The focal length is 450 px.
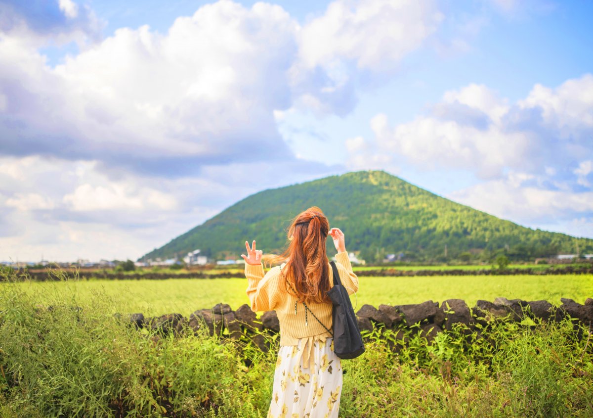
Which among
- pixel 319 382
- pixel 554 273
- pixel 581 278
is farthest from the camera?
pixel 554 273

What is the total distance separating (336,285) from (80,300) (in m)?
4.02

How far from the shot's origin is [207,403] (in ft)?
17.0

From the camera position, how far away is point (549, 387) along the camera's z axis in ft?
16.0

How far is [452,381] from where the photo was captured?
21.2 ft

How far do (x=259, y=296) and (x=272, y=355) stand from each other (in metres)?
2.81

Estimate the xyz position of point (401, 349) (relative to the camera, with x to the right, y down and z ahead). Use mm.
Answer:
(1760, 2364, 7594)

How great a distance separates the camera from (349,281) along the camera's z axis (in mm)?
3965

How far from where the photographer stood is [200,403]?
16.9 ft

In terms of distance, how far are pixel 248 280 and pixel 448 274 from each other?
31010mm

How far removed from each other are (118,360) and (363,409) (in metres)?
2.83

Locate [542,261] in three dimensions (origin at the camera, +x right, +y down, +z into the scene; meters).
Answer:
(18.23, 3.92, 33.44)

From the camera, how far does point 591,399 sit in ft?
16.5

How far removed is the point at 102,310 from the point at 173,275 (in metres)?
34.1

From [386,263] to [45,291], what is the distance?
159 feet

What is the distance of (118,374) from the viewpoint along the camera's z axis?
4895 millimetres

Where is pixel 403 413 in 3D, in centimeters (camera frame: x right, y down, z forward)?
(127, 241, 532)

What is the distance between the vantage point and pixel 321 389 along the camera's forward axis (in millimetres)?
3670

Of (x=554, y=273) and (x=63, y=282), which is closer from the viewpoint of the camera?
(x=63, y=282)

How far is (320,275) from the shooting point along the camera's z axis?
3.61m

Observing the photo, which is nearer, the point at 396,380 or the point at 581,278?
the point at 396,380

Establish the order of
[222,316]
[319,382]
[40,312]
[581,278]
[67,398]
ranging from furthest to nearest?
1. [581,278]
2. [222,316]
3. [40,312]
4. [67,398]
5. [319,382]

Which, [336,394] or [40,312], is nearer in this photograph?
[336,394]
